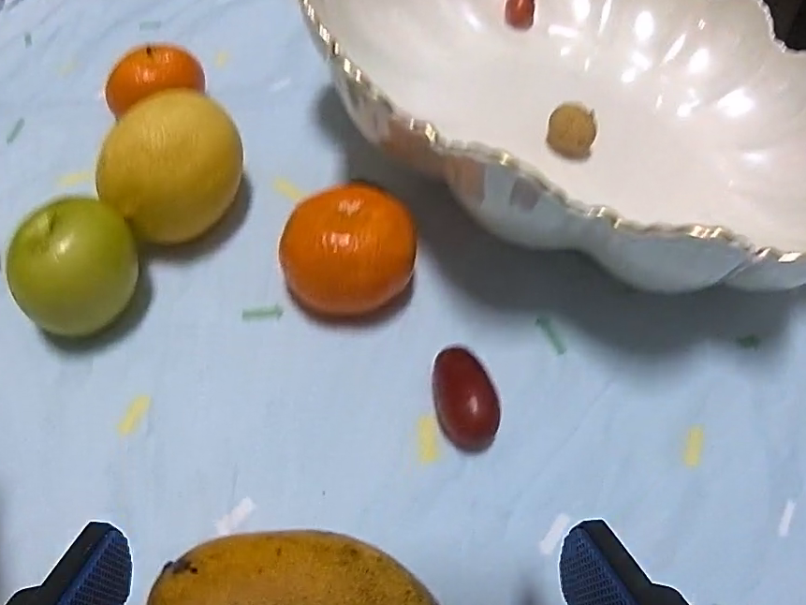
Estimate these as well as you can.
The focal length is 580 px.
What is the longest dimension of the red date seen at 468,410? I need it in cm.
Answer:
3 cm.
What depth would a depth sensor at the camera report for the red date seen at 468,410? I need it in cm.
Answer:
17 cm.
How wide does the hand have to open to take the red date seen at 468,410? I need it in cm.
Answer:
2 cm.
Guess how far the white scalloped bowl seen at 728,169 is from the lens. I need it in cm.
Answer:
24 cm.
